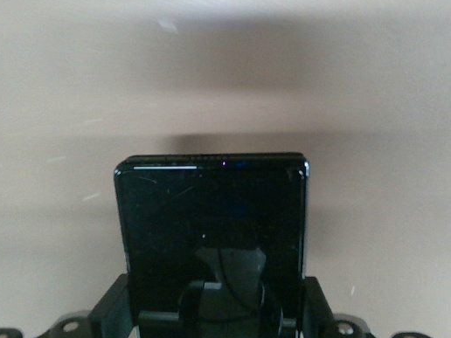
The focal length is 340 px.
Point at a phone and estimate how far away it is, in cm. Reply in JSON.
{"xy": [212, 224], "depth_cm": 12.5}
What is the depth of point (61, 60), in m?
0.15
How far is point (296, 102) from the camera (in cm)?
15.9
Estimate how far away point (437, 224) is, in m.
0.19
